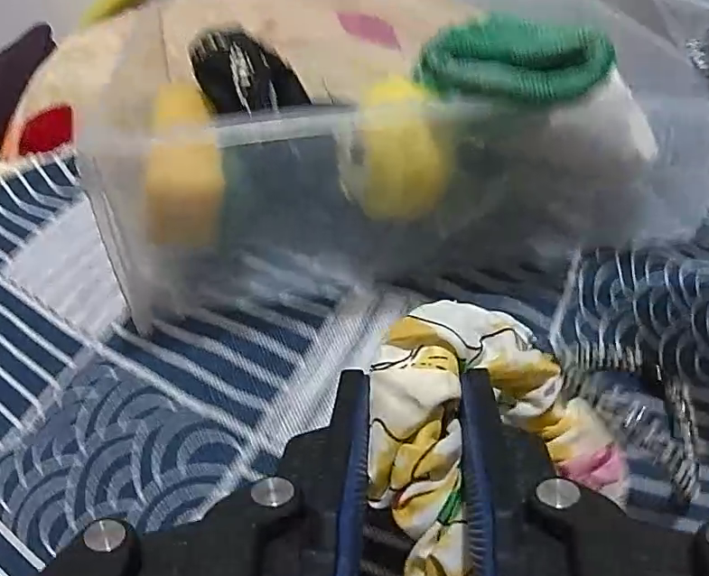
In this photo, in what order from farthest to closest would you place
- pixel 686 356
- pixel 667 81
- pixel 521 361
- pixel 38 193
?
pixel 38 193, pixel 667 81, pixel 686 356, pixel 521 361

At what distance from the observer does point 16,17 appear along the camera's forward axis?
3.835ft

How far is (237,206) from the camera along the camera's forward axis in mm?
168

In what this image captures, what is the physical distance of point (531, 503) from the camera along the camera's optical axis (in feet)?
0.25

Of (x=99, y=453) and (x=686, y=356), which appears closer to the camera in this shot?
(x=99, y=453)

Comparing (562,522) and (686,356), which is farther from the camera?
(686,356)

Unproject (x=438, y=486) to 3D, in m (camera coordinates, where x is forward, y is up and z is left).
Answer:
(0.106, -0.040, -0.016)

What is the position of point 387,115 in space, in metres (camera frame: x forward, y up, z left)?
(0.154, 0.050, -0.009)

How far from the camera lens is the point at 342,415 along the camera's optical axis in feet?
0.34

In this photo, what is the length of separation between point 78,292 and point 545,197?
18.6 centimetres

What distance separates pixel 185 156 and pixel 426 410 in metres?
0.10

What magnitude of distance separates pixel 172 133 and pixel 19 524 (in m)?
0.13

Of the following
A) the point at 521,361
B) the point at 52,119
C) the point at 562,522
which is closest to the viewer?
the point at 562,522

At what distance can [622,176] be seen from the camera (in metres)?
0.19

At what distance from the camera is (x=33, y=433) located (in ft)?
0.53

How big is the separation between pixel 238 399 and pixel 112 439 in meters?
0.04

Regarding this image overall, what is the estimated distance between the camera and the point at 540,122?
166 mm

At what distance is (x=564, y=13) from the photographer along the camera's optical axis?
0.29 metres

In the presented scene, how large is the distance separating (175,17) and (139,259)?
158mm

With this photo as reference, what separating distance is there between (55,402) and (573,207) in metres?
0.20

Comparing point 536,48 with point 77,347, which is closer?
point 536,48

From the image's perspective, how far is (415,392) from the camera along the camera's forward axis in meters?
0.11

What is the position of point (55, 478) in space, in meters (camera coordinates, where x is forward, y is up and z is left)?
(0.150, -0.060, 0.095)
